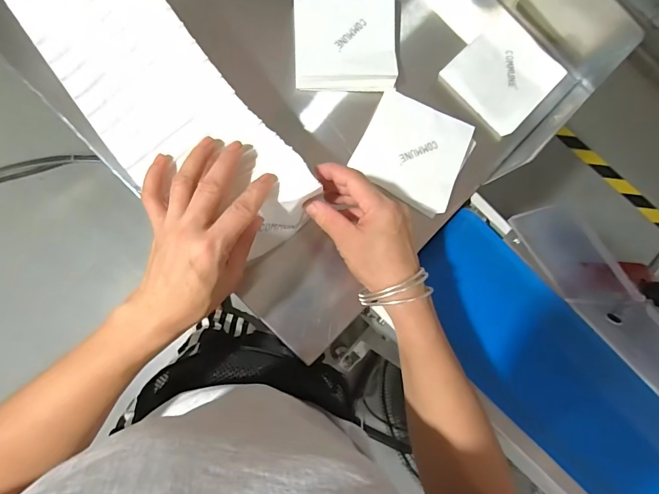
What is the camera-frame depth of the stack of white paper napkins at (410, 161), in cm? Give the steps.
Opposite edges: (365, 130), (457, 176)
Physical span across the view ≈ 12.2 cm
Span in pixels = √((457 - 365)² + (176 - 130)²) = 103 px
Focal length ≈ 390 px
Distance = focal length × physical span / span in pixels = 390 × 12.2 / 103 = 46.2 cm
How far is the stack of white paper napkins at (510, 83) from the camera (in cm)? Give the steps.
Opposite edges: (471, 108), (536, 42)
Physical span across the view ≈ 11.8 cm
Span in pixels = √((536 - 471)² + (108 - 42)²) = 93 px
Distance = focal length × physical span / span in pixels = 390 × 11.8 / 93 = 49.5 cm
